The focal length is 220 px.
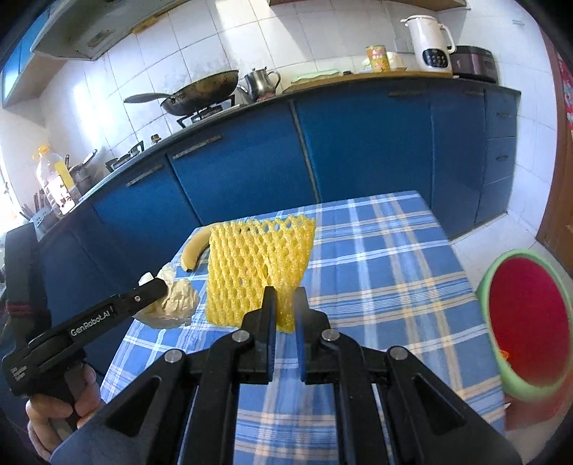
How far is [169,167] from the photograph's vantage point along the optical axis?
565 millimetres

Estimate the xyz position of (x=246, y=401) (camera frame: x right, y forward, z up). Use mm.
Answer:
(-42, 187, -179)

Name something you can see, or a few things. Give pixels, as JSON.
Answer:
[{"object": "green-rimmed red bin", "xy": [526, 329]}, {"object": "yellow foam fruit net", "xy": [258, 265]}]

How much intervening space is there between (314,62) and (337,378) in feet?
3.907

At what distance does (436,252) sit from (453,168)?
2.239 feet

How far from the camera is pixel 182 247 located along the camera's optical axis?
508mm

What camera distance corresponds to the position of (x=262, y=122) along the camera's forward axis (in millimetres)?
537

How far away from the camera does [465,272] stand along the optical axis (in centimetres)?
22.3

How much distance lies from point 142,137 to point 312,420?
1.310m

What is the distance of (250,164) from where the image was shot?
0.597 metres

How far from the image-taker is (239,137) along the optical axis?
1.807 ft

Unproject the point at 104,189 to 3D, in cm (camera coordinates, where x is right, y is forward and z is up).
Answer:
(-61.9, 55.0, 16.1)

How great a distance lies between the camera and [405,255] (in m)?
0.283

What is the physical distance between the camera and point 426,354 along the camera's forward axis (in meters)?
0.170

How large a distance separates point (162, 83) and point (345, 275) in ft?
3.889

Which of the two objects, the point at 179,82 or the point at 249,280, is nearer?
the point at 249,280

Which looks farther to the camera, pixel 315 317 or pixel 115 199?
pixel 115 199

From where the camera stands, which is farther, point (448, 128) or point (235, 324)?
point (448, 128)
